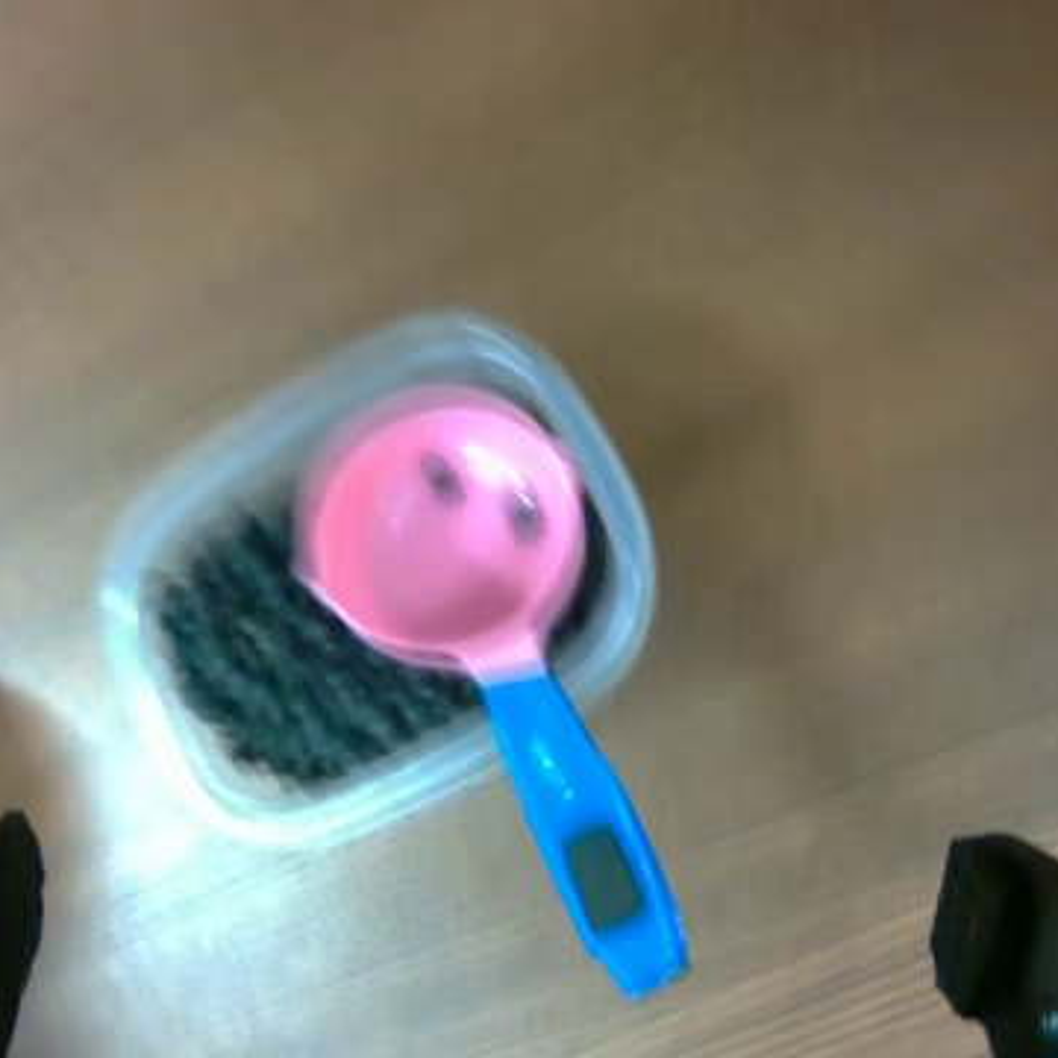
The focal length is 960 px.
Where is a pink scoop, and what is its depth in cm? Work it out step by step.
Position in the image: (439, 530)
Endpoints: (310, 481), (578, 570)
Span in pixels = sqrt((578 - 310)**2 + (570 - 481)**2) = 282 px
True span ~ 7.7 cm
Depth = focal length * true span / span in pixels = 960 * 7.7 / 282 = 26.2 cm
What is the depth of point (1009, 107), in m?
0.302
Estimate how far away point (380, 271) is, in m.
0.359
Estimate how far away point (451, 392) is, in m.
0.263
